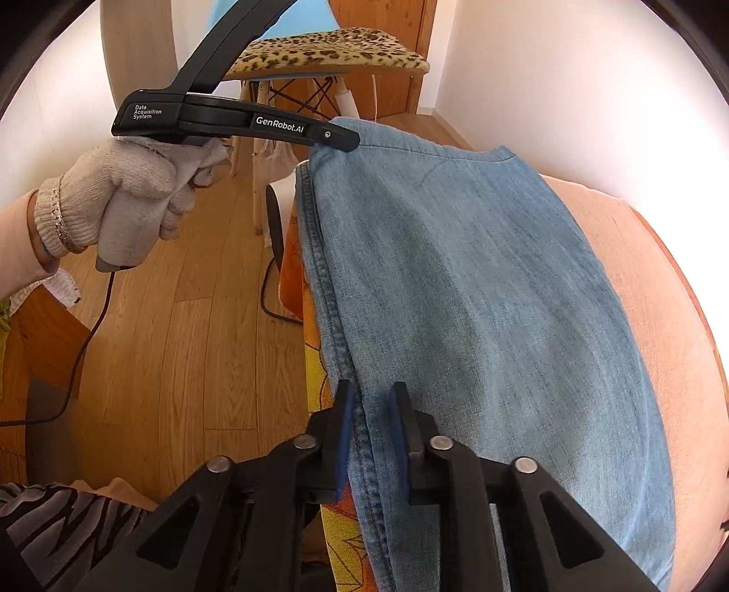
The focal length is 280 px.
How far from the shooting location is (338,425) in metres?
0.09

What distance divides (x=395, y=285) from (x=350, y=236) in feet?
0.14

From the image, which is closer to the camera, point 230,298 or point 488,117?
point 230,298

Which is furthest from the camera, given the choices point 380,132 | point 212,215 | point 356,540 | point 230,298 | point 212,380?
point 212,215

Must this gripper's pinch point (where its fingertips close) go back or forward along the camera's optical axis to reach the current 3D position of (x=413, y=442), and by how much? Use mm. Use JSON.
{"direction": "back", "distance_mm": 50}

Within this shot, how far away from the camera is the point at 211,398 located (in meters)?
0.46

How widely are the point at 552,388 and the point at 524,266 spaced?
8.3 cm

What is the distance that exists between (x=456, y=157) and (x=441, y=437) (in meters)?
0.25

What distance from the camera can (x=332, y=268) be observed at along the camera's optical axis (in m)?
0.15

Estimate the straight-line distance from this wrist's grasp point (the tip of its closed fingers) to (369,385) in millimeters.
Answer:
15

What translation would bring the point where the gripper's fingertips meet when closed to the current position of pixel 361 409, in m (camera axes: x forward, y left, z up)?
(-0.019, 0.003, -0.003)

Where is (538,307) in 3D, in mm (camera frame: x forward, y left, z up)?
(143, -102, 3)

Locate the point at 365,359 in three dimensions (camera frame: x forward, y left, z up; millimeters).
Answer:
(122, 0, -21)

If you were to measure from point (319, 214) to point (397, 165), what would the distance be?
0.08m

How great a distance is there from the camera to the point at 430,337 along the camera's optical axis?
5.01 inches

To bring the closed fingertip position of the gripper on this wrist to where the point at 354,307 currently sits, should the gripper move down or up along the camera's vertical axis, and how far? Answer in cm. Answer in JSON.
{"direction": "up", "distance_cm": 3.9}

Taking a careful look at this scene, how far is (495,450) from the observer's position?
0.337 ft

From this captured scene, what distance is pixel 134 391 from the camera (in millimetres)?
441

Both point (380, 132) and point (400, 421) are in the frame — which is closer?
point (400, 421)

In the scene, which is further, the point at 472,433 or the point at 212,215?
the point at 212,215

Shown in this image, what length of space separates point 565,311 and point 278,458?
169mm

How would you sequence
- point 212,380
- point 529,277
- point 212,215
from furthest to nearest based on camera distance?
point 212,215
point 212,380
point 529,277

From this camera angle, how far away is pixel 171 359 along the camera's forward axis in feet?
1.59

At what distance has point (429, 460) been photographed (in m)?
0.07

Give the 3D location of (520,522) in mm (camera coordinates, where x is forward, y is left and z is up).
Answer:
(47, -38, -52)

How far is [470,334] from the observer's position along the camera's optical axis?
126 mm

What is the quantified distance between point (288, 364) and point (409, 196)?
40.5cm
